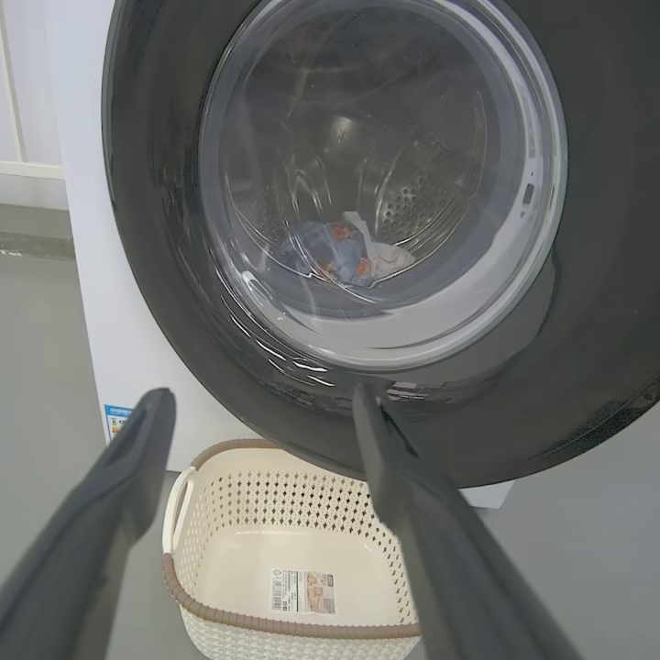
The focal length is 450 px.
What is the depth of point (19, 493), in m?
0.611
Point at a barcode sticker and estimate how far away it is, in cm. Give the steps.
Location: (301, 589)
Endpoints: (270, 589), (333, 593)
Apparent size = sqrt((333 - 270)^2 + (593 - 589)^2) = 63 px
True size ≈ 7.5 cm
Distance = focal length * true size / apparent size = 450 * 7.5 / 63 = 53.6 cm
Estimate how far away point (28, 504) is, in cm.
59.7
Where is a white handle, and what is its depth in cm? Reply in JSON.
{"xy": [182, 482], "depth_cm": 47.4}
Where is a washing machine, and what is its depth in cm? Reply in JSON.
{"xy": [276, 149], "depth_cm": 46.2}
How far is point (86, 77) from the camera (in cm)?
39.3
